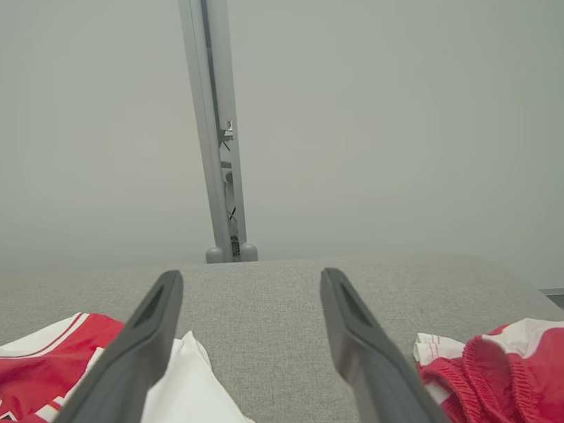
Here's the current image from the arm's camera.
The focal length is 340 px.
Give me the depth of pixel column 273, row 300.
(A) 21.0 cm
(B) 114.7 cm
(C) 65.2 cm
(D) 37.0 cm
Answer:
D
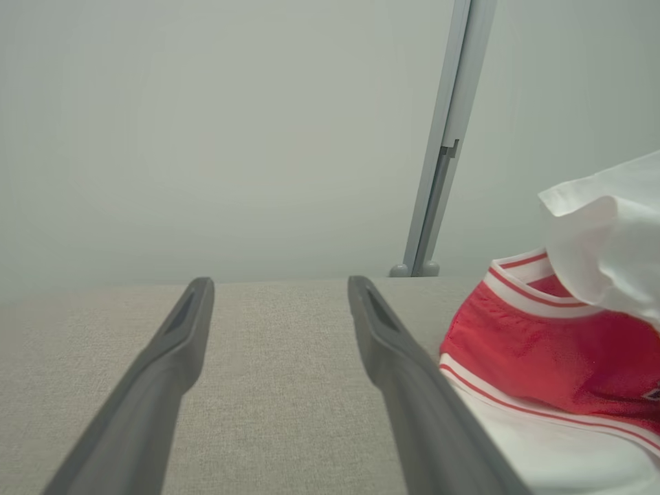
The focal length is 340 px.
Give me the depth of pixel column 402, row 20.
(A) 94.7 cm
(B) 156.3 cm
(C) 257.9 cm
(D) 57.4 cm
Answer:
D
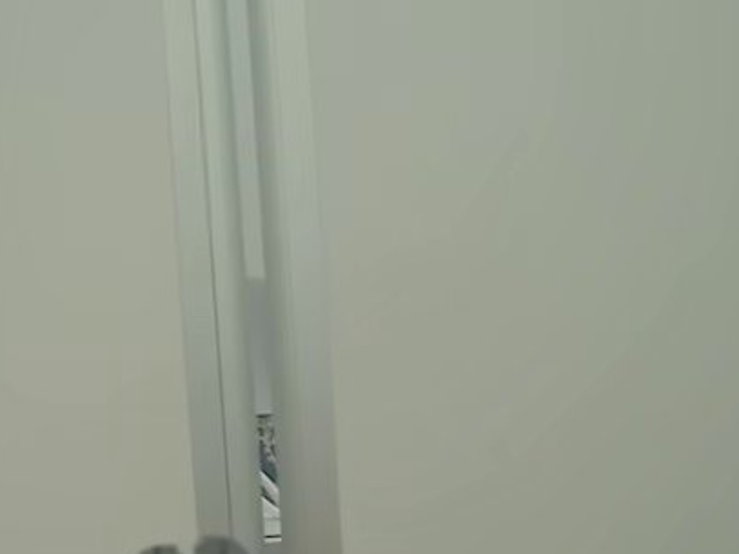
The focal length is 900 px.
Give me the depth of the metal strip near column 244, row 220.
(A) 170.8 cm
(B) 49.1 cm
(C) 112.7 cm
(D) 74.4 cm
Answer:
B
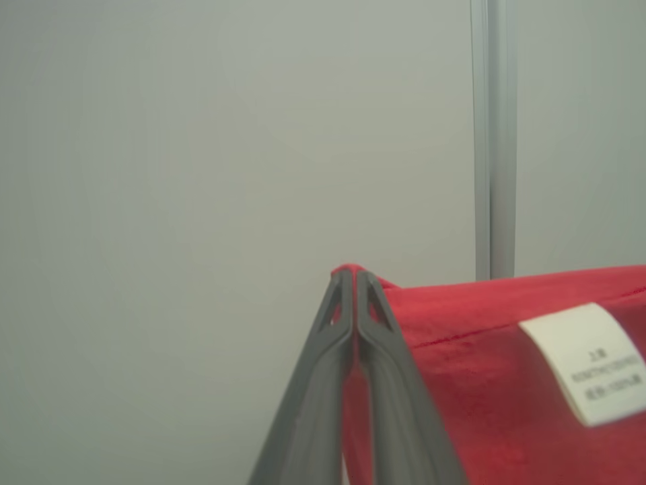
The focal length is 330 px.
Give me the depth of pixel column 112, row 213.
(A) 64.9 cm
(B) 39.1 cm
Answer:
B
